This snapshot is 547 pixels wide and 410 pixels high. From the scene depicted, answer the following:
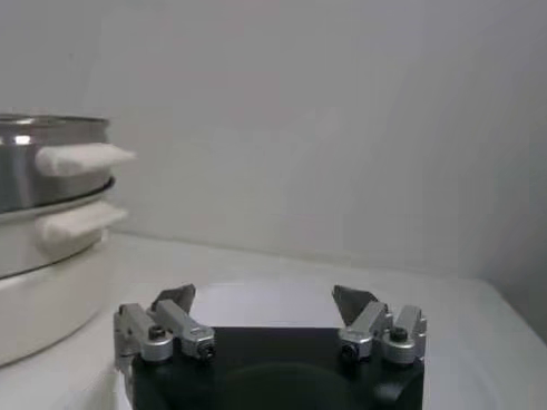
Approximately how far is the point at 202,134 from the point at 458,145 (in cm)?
39.6

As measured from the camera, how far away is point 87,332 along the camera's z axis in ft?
1.229

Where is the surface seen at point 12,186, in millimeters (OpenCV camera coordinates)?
(-213, -15, 282)

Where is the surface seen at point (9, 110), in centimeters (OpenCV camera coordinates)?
(-51.5, -18.4, 67.2)

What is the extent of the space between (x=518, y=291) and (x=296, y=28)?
0.522m

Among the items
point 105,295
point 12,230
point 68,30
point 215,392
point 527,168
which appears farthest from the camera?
point 68,30

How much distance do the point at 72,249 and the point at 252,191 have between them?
1.071 feet

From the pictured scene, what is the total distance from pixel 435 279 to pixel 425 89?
283mm

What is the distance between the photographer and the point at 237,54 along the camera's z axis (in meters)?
0.575

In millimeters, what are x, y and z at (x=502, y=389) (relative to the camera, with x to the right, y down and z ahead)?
(203, 164, 337)

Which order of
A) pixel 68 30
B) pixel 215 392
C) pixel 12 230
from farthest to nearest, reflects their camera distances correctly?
pixel 68 30 > pixel 12 230 > pixel 215 392

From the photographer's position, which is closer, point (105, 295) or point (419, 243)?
point (105, 295)

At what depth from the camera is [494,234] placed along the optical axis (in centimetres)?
56.7

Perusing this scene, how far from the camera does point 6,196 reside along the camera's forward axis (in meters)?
0.279

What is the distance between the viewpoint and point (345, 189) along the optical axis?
0.591 metres

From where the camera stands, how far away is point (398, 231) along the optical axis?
0.591 m

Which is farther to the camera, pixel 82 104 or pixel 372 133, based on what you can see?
pixel 82 104

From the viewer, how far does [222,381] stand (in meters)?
0.128

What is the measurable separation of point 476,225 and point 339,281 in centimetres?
22.4

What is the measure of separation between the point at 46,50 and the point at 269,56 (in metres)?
0.414

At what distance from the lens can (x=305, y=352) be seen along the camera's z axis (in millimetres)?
147

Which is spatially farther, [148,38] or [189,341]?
[148,38]

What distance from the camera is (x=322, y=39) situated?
1.787ft
